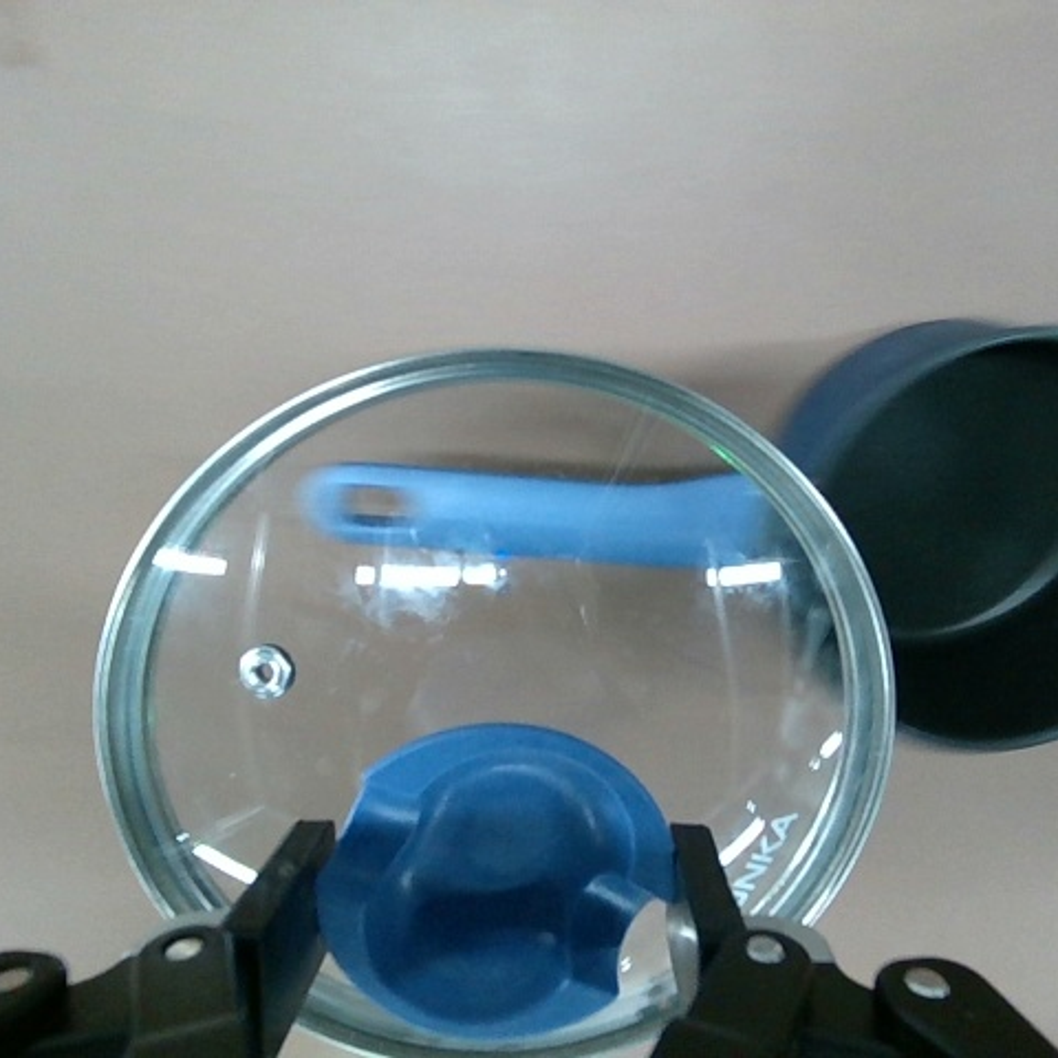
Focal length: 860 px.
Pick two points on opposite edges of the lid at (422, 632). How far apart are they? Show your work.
Real size ≈ 16.9 cm
Endpoints: (107, 627), (885, 640)
Size in pixels = √((885 − 107)² + (640 − 627)²) = 778 px
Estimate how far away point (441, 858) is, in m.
0.137
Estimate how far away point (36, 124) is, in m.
0.347
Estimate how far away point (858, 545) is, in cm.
38.0
